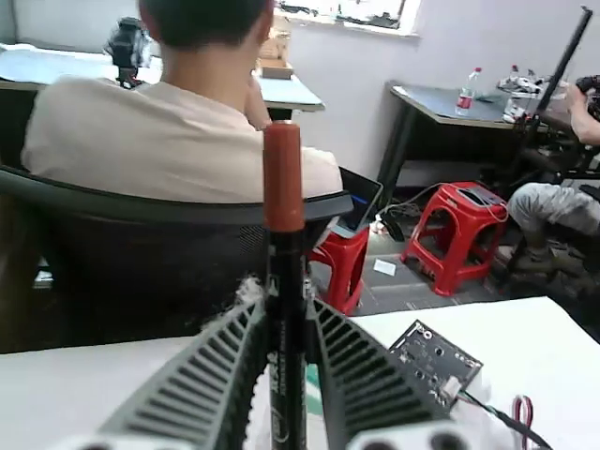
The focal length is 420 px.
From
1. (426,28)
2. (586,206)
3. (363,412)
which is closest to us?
(363,412)

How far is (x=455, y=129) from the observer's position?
100.94 inches

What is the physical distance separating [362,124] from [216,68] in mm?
2031

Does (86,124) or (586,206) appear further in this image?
(586,206)

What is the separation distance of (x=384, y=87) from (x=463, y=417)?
7.229ft

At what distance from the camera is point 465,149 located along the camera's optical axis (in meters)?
2.650

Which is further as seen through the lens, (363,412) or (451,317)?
(451,317)

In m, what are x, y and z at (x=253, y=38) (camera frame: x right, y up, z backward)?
(-0.064, 0.263, -0.593)

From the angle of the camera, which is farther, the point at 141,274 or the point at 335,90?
the point at 335,90

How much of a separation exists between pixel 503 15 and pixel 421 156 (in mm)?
880

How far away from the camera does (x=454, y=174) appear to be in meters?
2.756

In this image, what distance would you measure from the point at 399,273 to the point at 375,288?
0.673 feet

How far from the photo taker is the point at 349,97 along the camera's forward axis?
2430 mm

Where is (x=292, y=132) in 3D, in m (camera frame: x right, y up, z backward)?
(-0.002, 0.027, -0.119)

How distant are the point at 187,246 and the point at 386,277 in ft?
5.417

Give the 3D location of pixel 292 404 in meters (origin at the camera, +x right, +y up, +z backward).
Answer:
(-0.002, -0.054, -0.130)

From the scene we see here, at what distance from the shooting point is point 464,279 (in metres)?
2.065

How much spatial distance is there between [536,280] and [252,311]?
231.8 cm

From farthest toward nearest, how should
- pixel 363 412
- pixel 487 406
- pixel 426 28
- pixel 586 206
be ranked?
pixel 426 28 > pixel 586 206 > pixel 487 406 > pixel 363 412

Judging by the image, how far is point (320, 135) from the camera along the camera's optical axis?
2504 millimetres

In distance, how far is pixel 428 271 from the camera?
217.9cm

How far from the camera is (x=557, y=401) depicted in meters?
0.555

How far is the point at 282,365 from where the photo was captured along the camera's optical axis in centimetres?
12.6
